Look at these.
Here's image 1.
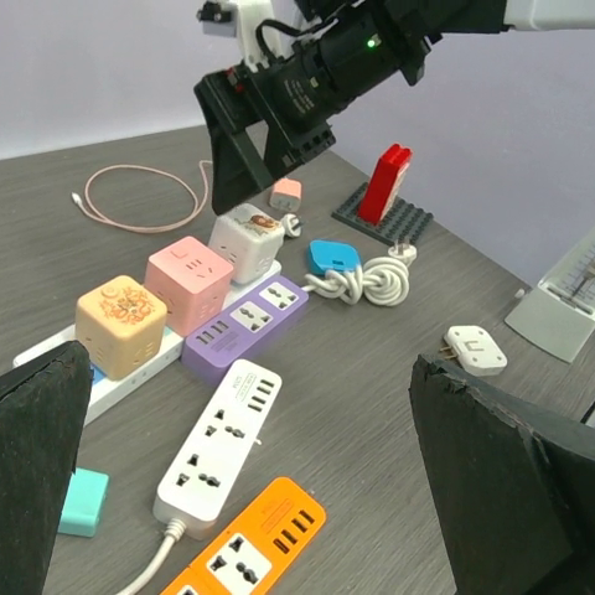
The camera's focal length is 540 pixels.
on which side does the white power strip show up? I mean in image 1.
left
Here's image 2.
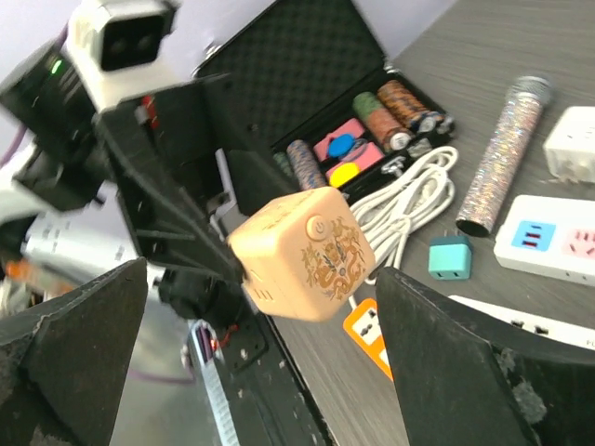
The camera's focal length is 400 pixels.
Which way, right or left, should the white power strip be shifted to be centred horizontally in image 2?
left
